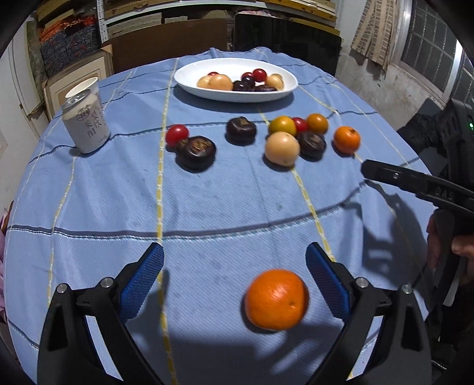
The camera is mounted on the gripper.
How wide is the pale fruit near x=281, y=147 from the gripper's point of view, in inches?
~1.6 inches
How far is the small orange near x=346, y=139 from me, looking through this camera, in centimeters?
~21.8 centimeters
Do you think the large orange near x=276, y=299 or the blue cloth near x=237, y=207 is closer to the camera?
The large orange
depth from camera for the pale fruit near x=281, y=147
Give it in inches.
~7.5 inches
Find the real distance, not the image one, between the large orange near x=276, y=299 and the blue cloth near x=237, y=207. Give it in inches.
~4.0 inches
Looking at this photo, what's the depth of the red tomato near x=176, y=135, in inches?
~8.1 inches
